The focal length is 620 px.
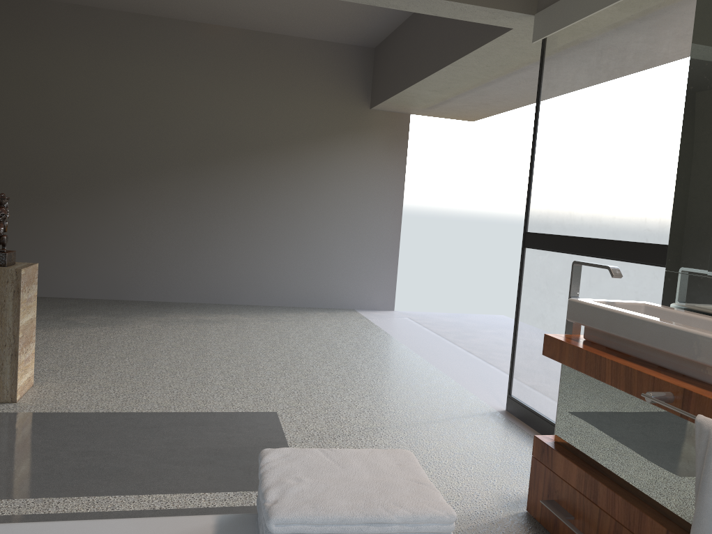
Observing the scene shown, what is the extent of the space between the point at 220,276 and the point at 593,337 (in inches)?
203

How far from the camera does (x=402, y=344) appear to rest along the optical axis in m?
5.44

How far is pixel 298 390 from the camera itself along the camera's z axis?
3815 mm

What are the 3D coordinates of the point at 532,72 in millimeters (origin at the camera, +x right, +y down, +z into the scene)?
(1370, -1514, 4790)

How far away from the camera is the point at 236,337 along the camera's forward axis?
519cm

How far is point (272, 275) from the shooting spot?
698 centimetres

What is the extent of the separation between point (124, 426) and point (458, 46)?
136 inches

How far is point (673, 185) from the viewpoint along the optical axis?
183 inches

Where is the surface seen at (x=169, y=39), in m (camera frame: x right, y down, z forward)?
(-1.96, -2.39, 6.47)

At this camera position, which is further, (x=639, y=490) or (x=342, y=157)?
(x=342, y=157)

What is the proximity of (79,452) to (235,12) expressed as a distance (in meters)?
4.76

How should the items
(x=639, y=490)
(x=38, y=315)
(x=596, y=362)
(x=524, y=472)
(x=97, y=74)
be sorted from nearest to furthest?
(x=639, y=490), (x=596, y=362), (x=524, y=472), (x=38, y=315), (x=97, y=74)

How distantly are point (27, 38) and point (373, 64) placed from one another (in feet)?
11.8

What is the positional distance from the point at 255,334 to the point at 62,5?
3.93 metres

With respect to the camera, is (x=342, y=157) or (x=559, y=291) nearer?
(x=559, y=291)

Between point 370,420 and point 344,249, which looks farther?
point 344,249

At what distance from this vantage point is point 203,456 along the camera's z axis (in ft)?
8.90

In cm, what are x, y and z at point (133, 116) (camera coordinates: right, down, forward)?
(-233, -158, 646)

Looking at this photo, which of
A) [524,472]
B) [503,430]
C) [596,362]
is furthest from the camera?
[503,430]

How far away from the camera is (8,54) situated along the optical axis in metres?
6.13

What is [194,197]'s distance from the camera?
669cm

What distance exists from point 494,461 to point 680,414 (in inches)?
53.3

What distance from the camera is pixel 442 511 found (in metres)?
1.02
